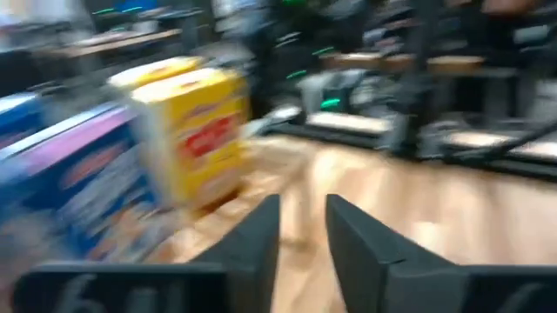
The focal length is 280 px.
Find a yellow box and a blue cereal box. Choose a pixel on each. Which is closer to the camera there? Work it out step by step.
Yellow box: at (190, 105), depth ≈ 22.0 cm
Blue cereal box: at (22, 122), depth ≈ 19.1 cm
Comparison: 19.1 < 22.0
Closer: blue cereal box
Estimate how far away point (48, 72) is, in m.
3.296
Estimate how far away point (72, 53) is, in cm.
282.1
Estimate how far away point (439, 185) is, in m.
0.569
